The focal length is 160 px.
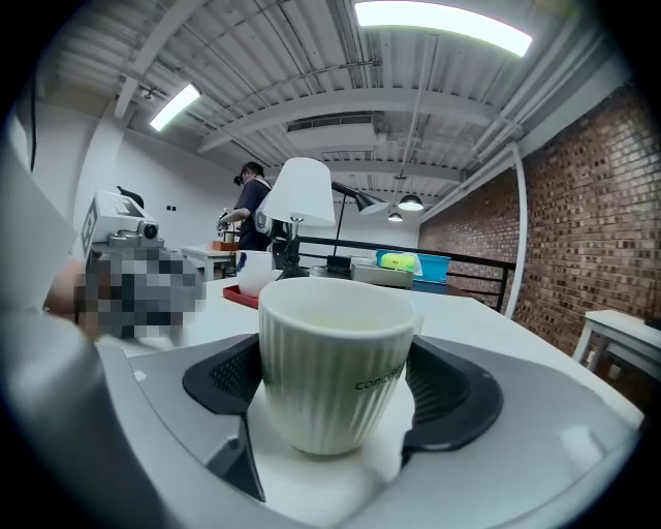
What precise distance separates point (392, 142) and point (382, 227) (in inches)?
110.21

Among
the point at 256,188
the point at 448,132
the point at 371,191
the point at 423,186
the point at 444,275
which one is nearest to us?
the point at 444,275

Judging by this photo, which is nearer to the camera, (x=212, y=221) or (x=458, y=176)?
(x=458, y=176)

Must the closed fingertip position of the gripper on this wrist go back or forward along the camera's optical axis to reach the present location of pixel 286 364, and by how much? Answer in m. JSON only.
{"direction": "back", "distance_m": 0.057}

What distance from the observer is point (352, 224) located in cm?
498.0

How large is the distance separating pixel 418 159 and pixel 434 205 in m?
2.05

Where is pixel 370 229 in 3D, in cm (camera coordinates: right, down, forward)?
(120.5, -98.4, 489.0)

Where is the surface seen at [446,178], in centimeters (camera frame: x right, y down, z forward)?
(255.9, -184.9, 280.6)

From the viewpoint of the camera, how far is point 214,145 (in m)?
2.29

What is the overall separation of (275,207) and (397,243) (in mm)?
4948

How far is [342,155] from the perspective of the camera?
319.8 cm

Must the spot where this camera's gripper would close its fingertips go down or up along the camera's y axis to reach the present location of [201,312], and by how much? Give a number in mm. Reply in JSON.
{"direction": "down", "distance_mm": 35}

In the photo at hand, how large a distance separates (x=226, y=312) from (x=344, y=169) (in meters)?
3.95

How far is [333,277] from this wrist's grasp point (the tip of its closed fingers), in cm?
56.3

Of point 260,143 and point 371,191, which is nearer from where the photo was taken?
point 260,143

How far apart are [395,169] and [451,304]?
3.68m

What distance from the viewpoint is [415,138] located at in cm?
203.2

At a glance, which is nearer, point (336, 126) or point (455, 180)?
point (336, 126)

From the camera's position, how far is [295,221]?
1.505 feet

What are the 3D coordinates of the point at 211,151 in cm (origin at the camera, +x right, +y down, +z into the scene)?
(-287.7, -258.2, 267.2)

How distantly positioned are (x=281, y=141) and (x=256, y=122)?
2.918 ft

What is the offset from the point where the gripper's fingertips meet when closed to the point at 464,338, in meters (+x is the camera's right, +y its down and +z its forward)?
(0.238, 0.084, 0.102)

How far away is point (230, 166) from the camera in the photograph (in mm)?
3300

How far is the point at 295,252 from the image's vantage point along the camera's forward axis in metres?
0.46

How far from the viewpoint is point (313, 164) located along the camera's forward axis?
15.09 inches

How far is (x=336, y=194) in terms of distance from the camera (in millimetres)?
4592

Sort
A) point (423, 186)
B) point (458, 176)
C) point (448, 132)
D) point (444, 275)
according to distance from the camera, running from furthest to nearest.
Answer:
point (423, 186)
point (458, 176)
point (448, 132)
point (444, 275)
